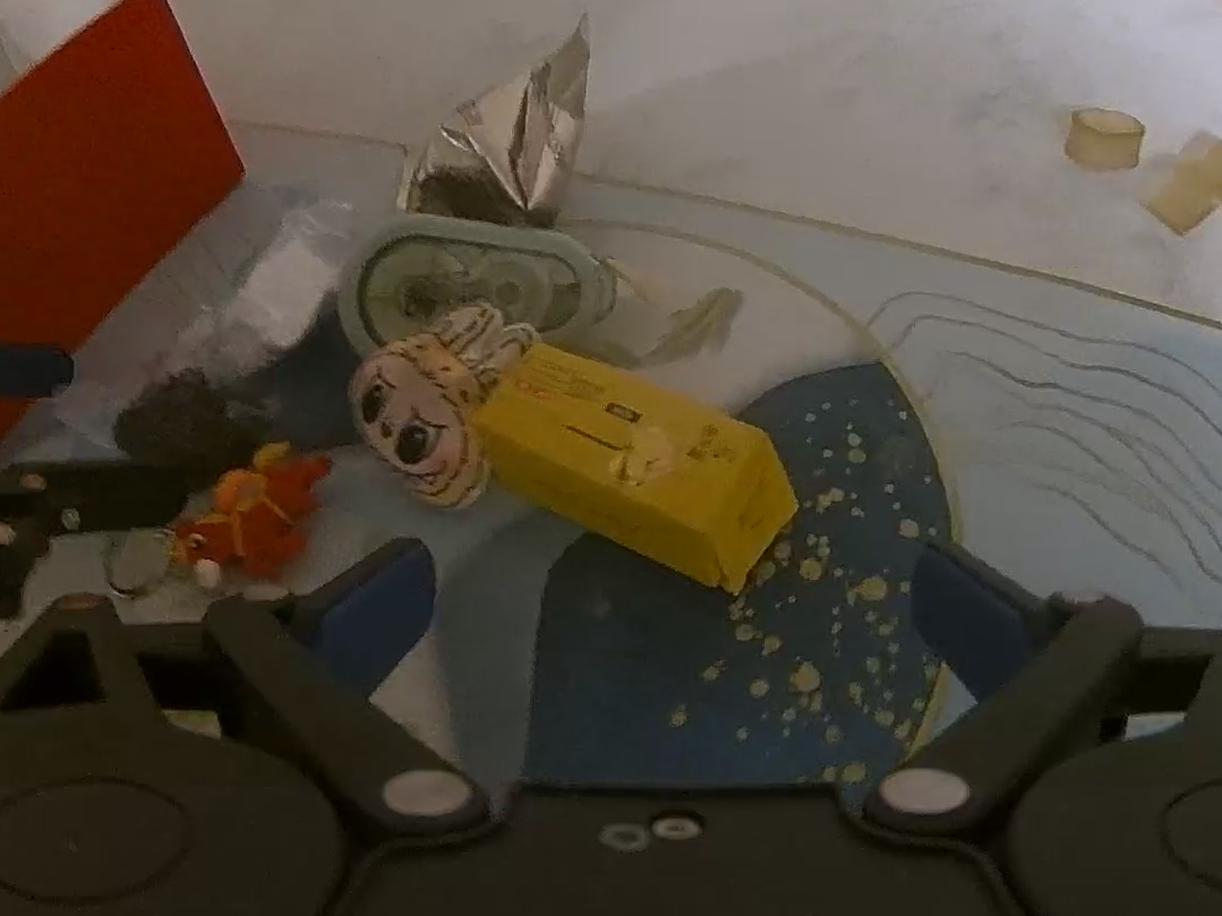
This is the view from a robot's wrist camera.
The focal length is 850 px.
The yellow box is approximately 4 centimetres in width.
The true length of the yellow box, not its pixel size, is 8 centimetres.
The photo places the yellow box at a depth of 20 centimetres.
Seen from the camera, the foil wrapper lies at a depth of 26 centimetres.
